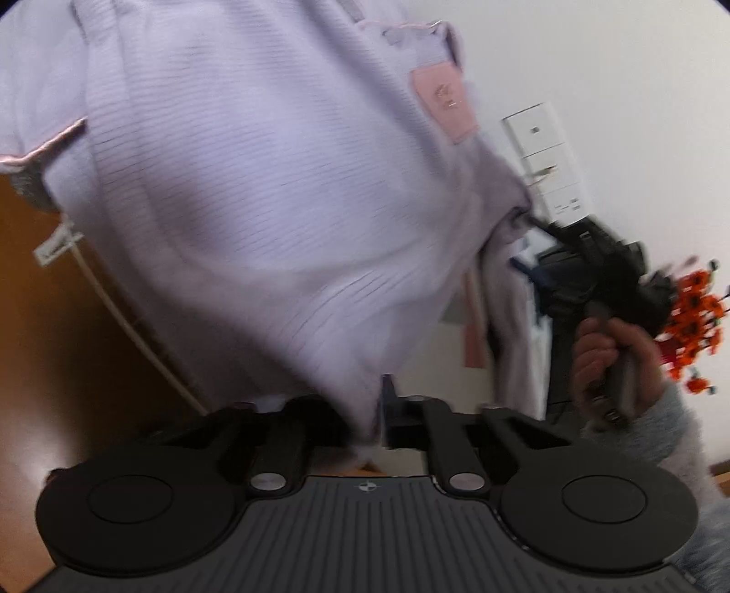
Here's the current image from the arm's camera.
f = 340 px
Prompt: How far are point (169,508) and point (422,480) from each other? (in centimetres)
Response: Roughly 5.1 cm.

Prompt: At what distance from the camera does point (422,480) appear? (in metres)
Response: Roughly 0.063 m.

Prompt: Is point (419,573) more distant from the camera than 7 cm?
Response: No.

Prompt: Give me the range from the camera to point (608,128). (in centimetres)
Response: Roughly 45.8 cm.

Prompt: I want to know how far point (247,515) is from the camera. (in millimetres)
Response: Roughly 51 mm.

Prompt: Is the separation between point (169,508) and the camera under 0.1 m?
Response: Yes.

